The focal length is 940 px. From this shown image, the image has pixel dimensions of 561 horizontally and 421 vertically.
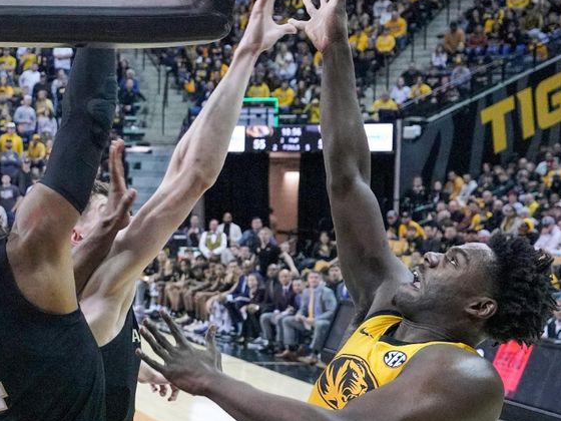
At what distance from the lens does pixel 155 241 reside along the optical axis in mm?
2964

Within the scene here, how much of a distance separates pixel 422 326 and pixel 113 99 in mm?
1063

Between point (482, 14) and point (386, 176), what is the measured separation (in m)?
4.27

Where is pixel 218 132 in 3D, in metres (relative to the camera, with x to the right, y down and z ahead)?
(-0.21, -0.26, 3.15)

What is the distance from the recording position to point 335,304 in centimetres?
1115

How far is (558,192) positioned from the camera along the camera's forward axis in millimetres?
14115

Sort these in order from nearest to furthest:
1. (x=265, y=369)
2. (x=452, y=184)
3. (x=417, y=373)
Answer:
(x=417, y=373), (x=265, y=369), (x=452, y=184)

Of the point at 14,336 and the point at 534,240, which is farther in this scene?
the point at 534,240

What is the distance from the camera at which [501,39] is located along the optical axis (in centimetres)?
1880

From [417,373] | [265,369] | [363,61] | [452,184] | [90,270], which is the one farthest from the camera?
[363,61]

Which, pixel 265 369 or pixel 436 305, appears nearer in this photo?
pixel 436 305

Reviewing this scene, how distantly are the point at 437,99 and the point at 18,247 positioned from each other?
16.2 metres

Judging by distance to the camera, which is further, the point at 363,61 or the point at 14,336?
the point at 363,61

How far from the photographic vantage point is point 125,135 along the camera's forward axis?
18.9m

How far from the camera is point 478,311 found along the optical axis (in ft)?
8.55

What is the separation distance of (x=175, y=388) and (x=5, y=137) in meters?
14.9

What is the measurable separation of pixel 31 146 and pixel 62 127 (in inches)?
598

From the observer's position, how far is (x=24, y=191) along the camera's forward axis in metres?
16.2

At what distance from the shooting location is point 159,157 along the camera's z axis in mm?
19078

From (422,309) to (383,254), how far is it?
48 cm

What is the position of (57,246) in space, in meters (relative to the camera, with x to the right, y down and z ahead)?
(-0.55, 0.09, 2.31)

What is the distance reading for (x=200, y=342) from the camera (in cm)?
1238

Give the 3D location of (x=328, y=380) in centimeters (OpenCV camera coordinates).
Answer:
(14, 49, 271)
